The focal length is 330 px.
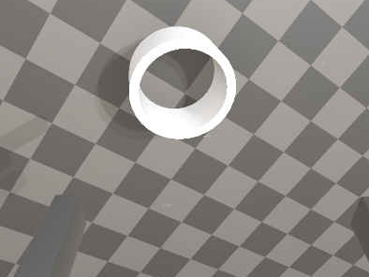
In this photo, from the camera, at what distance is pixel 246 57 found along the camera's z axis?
324 millimetres

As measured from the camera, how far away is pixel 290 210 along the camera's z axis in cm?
43.9

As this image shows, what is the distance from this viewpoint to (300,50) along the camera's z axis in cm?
32.9

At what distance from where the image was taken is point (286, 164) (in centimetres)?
40.0

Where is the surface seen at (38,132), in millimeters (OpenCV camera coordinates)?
(-144, -7, 330)

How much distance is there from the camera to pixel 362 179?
0.43 metres

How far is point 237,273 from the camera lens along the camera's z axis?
0.48 m

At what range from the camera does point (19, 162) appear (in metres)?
0.34

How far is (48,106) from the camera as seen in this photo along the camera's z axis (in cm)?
31.8

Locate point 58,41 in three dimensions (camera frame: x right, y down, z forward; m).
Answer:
(-0.111, -0.086, 0.289)

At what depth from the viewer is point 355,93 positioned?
36.4 cm
